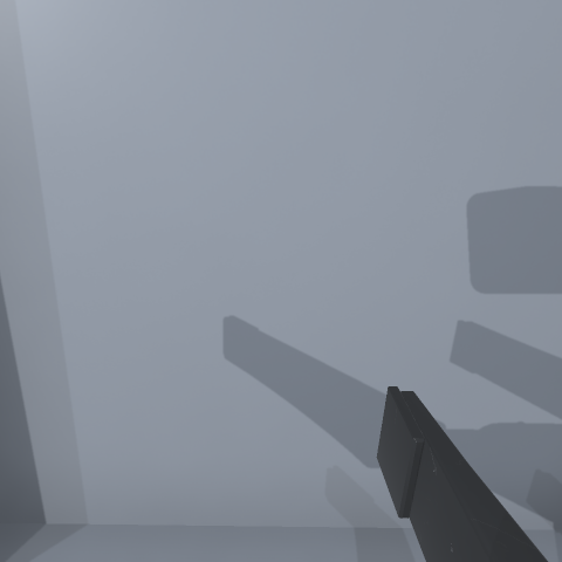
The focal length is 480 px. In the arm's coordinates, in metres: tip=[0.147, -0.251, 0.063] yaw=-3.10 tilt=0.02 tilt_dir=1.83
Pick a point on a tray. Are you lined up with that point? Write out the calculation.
Tray: pixel (246, 266)
Going straight down, the gripper lands at: (206, 263)
Offset right in the image ≈ 0.013 m
Offset up in the image ≈ -0.002 m
Image right, in the arm's axes = (cos(yaw), sin(yaw)) = (cos(-3.10), sin(-3.10)) = (-0.999, -0.042)
Image up, in the arm's axes = (-sin(yaw), cos(yaw)) = (0.042, -0.999)
Move = offset right × image right + offset up × image up = 0.013 × (-0.999, -0.042) + (-0.002) × (0.042, -0.999) = (-0.013, 0.001) m
Target = tip + move = (0.147, -0.251) + (-0.013, 0.001) = (0.134, -0.250) m
Distance to move = √((-0.013)² + 0.001²) = 0.013 m
Lined up (within 0.02 m)? 0.013 < 0.02, so yes
